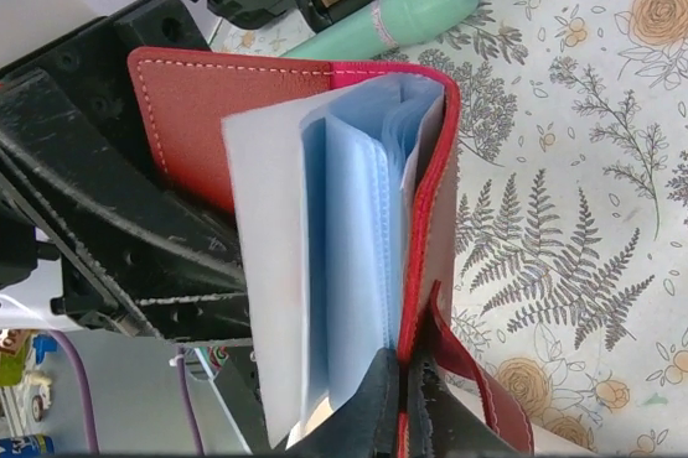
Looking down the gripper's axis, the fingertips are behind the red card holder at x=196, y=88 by 6.1 cm.
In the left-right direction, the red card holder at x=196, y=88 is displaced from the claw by 6.0 cm to the left.
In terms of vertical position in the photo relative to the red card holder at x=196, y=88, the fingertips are further down.
